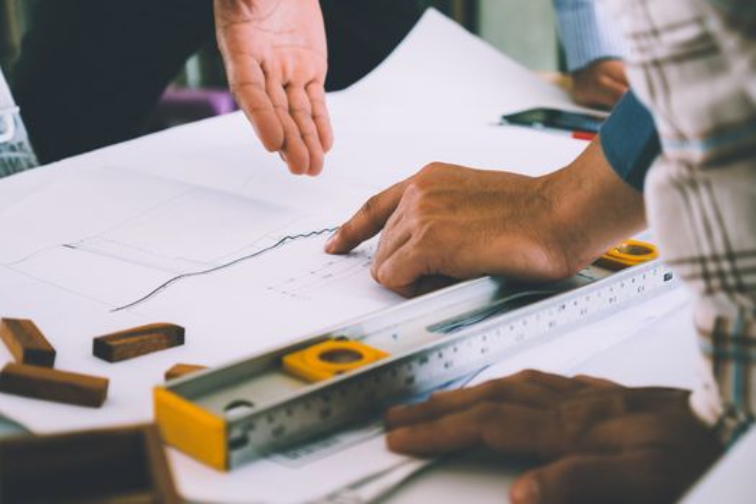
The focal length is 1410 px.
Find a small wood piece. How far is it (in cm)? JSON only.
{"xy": [137, 342], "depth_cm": 76.0}
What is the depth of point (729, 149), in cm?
60.5
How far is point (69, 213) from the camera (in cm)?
98.0
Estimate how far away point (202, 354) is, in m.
0.769
